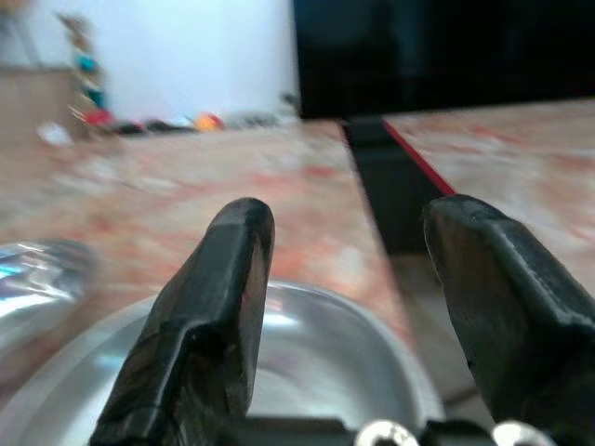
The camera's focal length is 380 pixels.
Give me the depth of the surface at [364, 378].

19.6 cm

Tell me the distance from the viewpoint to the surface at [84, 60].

120.5 cm

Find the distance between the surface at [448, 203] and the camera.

9.1 cm

